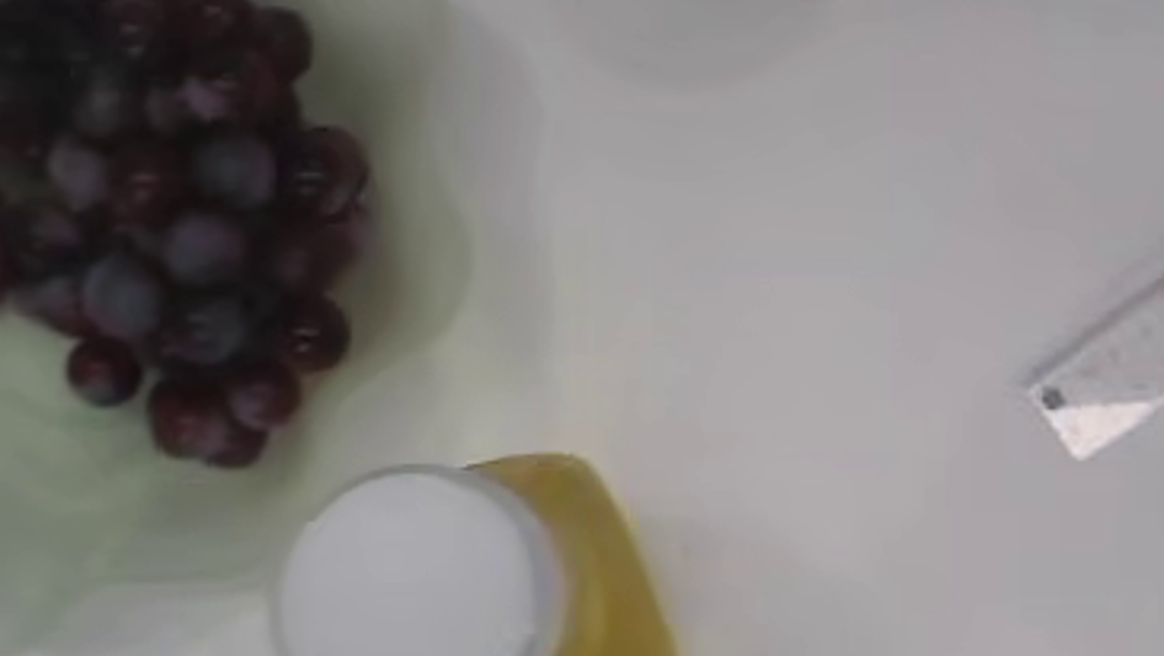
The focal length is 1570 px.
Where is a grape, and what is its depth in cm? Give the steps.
Position in the image: (228, 164)
Endpoints: (193, 171), (273, 171)
Size in the image = 273 - 193 = 80 px
Physical size ≈ 1.7 cm
Distance from the camera = focal length · physical size / size in the image = 1570 · 1.7 / 80 = 33.4 cm
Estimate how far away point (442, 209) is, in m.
0.385
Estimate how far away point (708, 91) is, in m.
0.441
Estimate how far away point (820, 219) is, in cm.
43.6
